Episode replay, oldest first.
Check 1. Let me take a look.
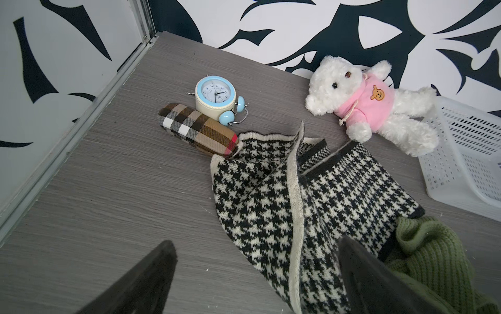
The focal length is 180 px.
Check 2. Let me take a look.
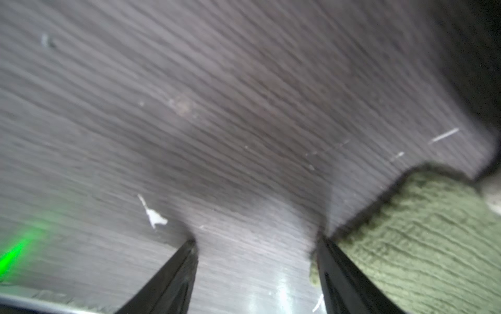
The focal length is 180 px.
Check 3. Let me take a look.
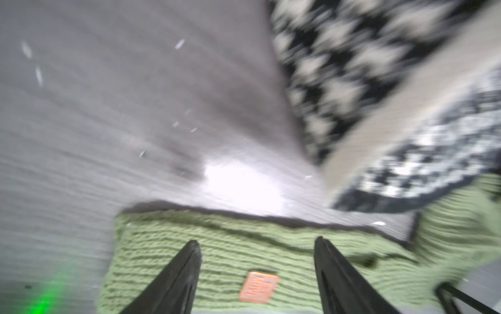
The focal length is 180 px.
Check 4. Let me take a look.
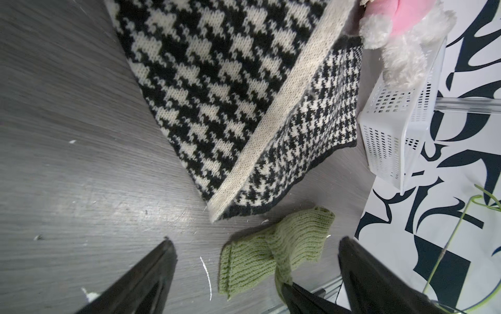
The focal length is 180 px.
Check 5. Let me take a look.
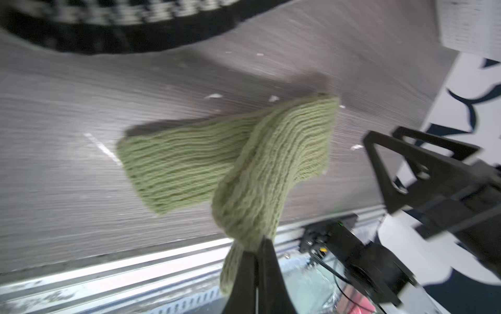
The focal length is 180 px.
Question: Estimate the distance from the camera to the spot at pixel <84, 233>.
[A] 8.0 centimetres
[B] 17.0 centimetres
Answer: B

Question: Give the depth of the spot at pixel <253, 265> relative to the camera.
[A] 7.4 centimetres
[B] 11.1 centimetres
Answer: A

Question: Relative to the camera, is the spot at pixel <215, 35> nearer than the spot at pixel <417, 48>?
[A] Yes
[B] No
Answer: A

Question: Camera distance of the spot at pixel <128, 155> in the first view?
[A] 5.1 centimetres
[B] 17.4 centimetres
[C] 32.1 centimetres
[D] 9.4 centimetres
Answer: C

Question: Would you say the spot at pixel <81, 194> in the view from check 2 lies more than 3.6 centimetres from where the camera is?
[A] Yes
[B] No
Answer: A

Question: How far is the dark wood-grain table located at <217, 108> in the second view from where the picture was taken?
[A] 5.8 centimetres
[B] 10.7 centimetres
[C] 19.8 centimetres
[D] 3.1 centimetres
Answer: A

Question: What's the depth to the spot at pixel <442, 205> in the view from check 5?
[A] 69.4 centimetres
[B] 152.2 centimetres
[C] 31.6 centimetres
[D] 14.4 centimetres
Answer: D

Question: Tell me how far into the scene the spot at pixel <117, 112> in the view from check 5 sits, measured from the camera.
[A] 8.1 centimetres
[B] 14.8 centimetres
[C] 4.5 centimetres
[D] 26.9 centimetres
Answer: B

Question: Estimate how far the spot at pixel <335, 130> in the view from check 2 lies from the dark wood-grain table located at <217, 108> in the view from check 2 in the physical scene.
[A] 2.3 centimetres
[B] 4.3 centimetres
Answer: B

